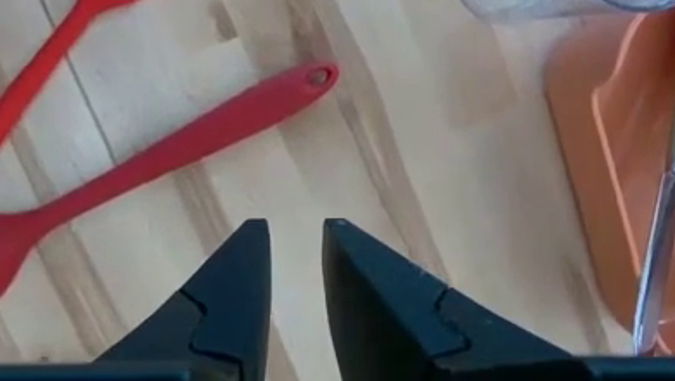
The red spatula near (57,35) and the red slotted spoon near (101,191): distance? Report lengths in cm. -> 8.3 centimeters
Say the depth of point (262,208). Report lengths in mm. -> 305 millimeters
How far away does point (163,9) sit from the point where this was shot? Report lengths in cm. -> 27.9 centimeters
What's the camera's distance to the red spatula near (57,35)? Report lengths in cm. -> 26.5 centimeters
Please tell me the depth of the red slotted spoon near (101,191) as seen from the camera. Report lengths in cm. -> 28.0 centimeters
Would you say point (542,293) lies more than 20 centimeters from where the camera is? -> yes
